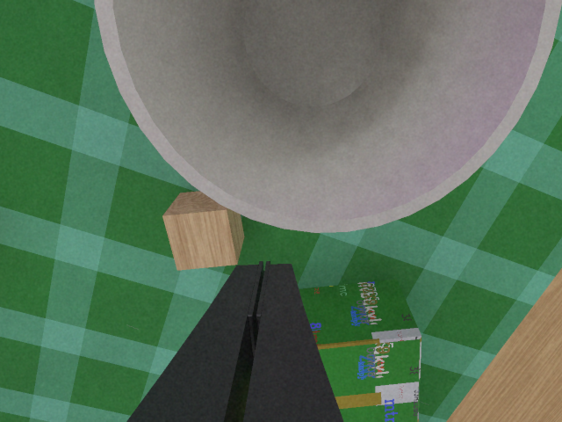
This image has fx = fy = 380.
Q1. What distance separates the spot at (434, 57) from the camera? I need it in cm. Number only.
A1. 10.2

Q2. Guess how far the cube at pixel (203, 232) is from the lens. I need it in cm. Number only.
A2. 15.3

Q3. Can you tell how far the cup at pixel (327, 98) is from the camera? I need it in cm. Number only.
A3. 15.1

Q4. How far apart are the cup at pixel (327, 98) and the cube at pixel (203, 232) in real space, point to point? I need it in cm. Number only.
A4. 7.3

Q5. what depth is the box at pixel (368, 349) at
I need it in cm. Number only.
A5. 15.3

